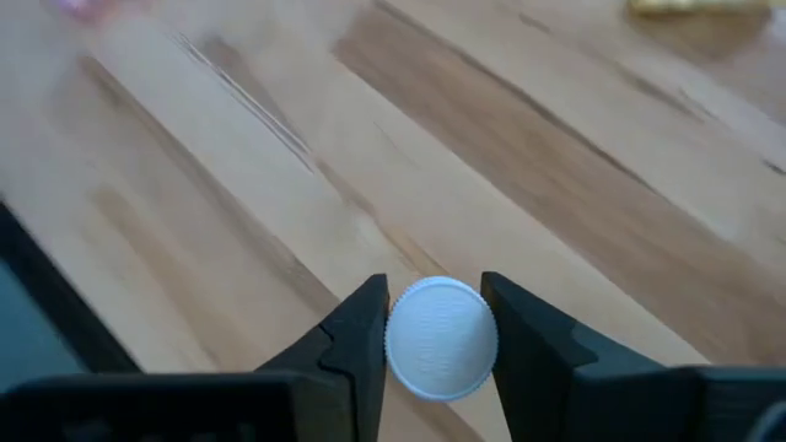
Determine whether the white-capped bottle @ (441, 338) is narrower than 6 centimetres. yep
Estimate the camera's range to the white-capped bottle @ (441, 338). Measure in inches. Relative to the camera, the white-capped bottle @ (441, 338) sits at a depth of 3.4 inches.
